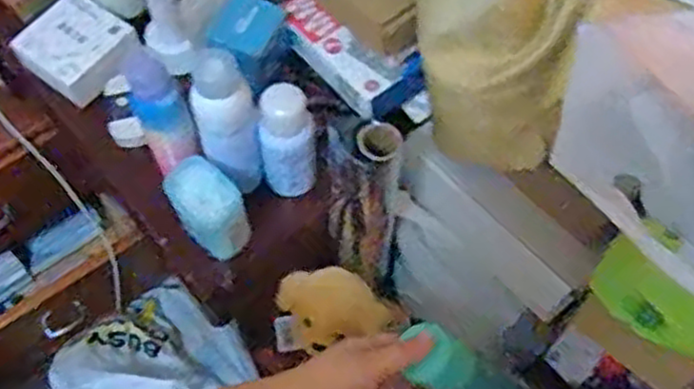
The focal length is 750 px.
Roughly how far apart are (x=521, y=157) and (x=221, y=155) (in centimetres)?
26.5

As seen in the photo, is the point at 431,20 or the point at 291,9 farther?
the point at 291,9

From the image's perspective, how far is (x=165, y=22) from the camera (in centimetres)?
75.1

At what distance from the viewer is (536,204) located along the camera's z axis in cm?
67.3

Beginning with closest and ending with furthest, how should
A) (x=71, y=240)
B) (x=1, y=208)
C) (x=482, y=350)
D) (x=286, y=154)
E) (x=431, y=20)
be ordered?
(x=431, y=20) < (x=286, y=154) < (x=482, y=350) < (x=1, y=208) < (x=71, y=240)

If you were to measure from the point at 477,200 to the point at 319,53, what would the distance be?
0.653ft

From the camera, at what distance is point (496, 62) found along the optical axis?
1.968 feet

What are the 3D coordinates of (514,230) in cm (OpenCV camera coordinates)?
(15.1, 3.3, 69.0)

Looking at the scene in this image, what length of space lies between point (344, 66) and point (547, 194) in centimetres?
21.4

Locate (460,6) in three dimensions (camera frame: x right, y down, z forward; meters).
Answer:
(0.084, -0.141, 0.577)

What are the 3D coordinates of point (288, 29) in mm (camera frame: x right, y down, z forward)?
(-55, -154, 708)

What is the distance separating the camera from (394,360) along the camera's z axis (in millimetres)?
532

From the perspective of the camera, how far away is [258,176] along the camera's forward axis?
72.0cm

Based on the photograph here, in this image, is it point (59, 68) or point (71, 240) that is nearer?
point (59, 68)

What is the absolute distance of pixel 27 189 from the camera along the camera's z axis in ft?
3.717

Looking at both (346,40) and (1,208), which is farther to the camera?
(1,208)

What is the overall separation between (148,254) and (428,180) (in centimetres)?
73.4

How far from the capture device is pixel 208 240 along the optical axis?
0.658 metres

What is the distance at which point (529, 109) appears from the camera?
24.33 inches

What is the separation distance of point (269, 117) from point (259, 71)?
110 mm

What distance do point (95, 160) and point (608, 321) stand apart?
0.820 metres

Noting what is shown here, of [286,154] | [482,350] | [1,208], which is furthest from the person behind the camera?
[1,208]

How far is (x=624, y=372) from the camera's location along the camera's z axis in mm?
690
